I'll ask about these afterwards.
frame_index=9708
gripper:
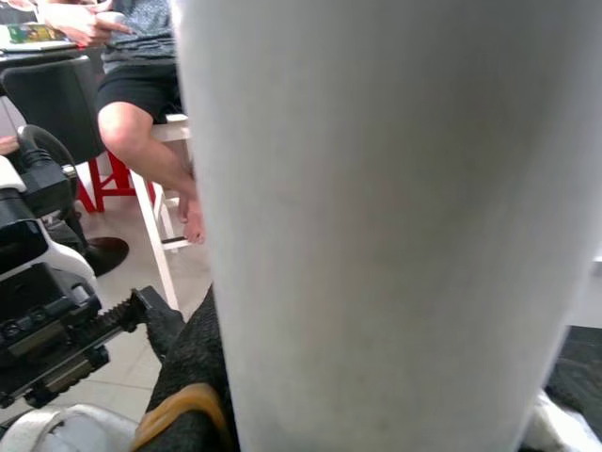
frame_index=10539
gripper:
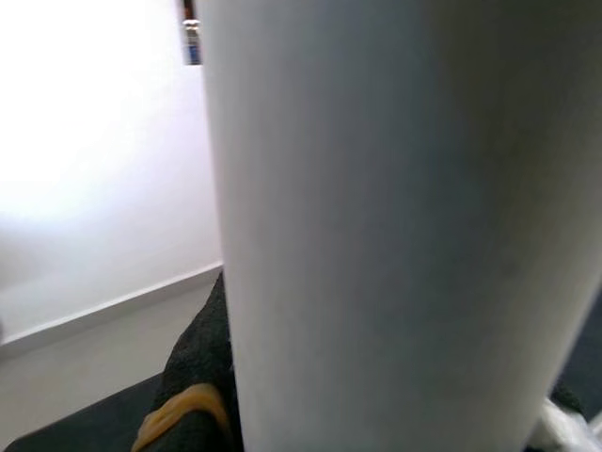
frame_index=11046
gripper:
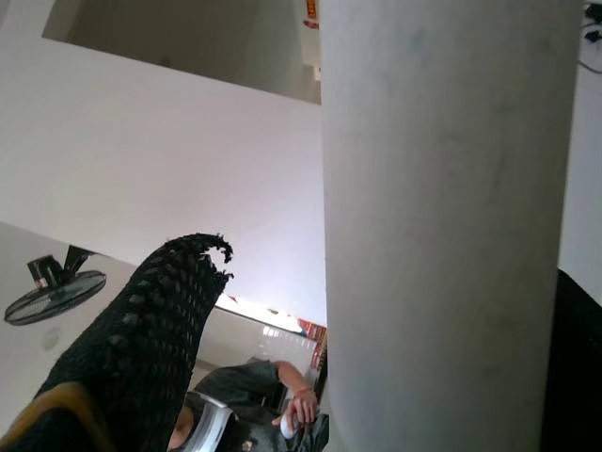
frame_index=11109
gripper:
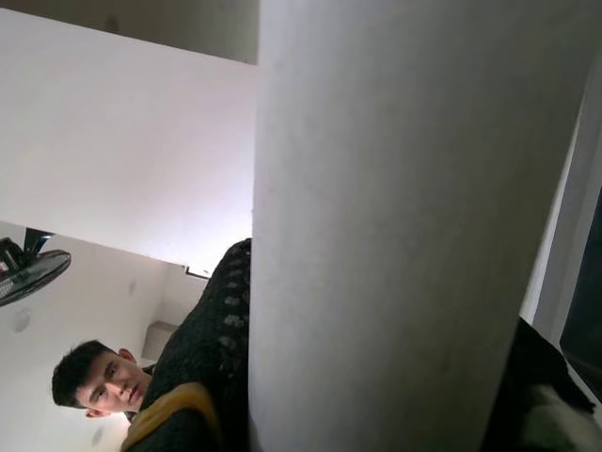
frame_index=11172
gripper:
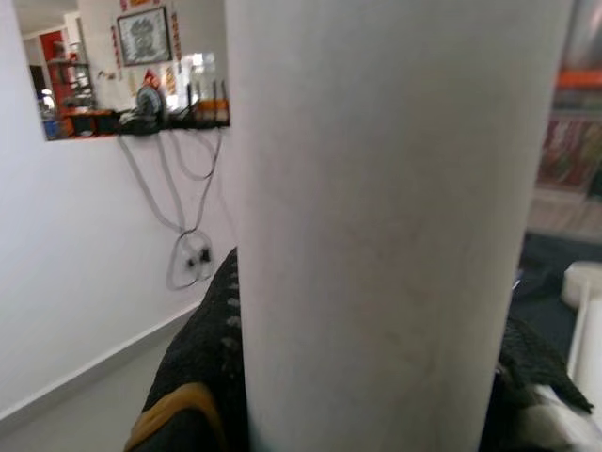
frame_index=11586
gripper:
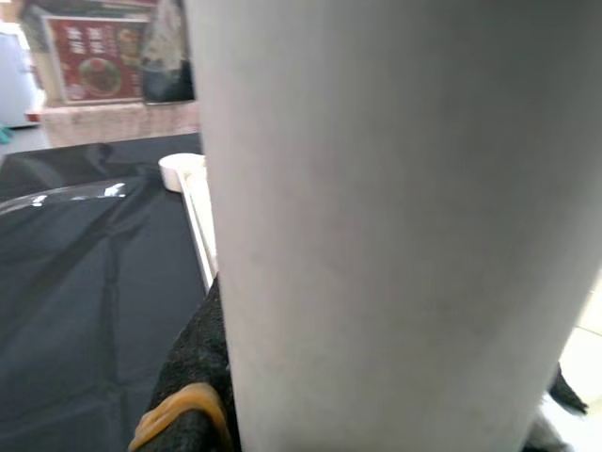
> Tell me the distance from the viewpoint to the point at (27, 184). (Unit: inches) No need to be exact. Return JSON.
{"estimate_in": 21}
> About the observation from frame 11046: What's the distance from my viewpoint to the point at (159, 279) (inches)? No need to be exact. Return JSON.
{"estimate_in": 3}
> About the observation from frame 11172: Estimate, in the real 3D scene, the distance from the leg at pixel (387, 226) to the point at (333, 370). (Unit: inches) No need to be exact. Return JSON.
{"estimate_in": 1}
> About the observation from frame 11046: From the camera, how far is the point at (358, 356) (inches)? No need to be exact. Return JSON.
{"estimate_in": 2}
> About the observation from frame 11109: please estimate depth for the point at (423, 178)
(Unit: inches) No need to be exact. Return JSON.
{"estimate_in": 2}
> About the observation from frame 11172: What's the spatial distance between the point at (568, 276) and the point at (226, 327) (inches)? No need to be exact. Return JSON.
{"estimate_in": 23}
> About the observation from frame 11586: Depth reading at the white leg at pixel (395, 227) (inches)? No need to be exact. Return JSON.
{"estimate_in": 2}
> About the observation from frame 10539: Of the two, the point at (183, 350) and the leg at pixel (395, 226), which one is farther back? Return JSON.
{"estimate": "point at (183, 350)"}
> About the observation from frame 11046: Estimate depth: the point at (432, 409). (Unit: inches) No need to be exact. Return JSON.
{"estimate_in": 2}
